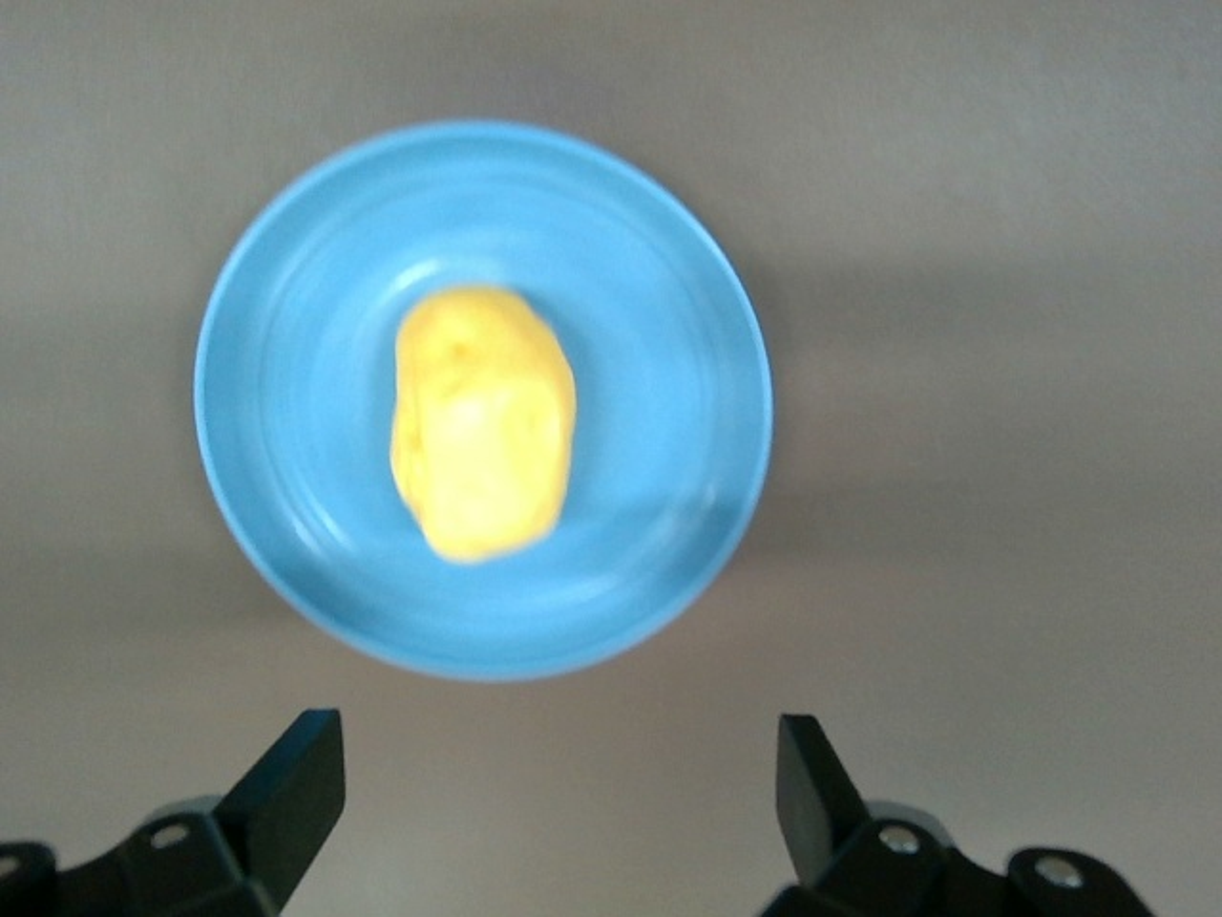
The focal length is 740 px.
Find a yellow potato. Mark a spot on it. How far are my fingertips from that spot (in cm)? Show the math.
Where the fingertips would meet: at (567, 730), depth ≈ 16.4 cm
Yellow potato: at (485, 405), depth ≈ 22.5 cm
Forward = object depth - fingertip depth = 22.5 - 16.4 = 6.1 cm
Right of the fingertips ≈ -2.9 cm
Down from the fingertips ≈ -7.7 cm
Straight-line distance = √(forward² + right² + down²) = √(6.1² + (-2.9)² + (-7.7)²) = 10.2 cm
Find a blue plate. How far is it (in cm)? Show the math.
Pixel: (417, 211)
Opposite edges: (195, 401), (770, 401)
Apparent size = 770 - 195 = 575 px
True size ≈ 19.7 cm
Distance from the camera = focal length · true size / apparent size = 740 · 19.7 / 575 = 25.4 cm
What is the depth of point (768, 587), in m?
0.309
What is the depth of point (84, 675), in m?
0.296
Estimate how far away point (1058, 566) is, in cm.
31.7
